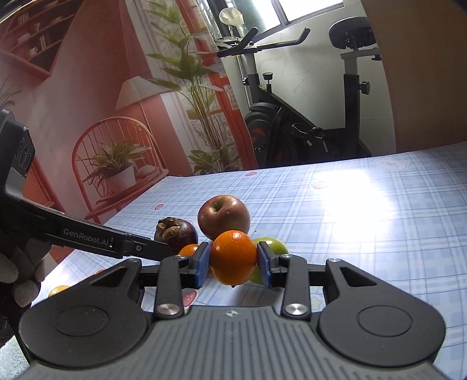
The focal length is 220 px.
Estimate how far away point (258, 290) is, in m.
0.197
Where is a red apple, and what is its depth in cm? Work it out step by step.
Pixel: (224, 212)
Edge pixels: (197, 221), (248, 211)
Span in pixels = √((248 − 197)² + (221 − 211)²) = 52 px
Physical span ≈ 6.4 cm
Distance from the camera = focal length × physical span / span in pixels = 220 × 6.4 / 52 = 27.1 cm
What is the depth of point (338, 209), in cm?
25.8
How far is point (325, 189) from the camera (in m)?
0.310
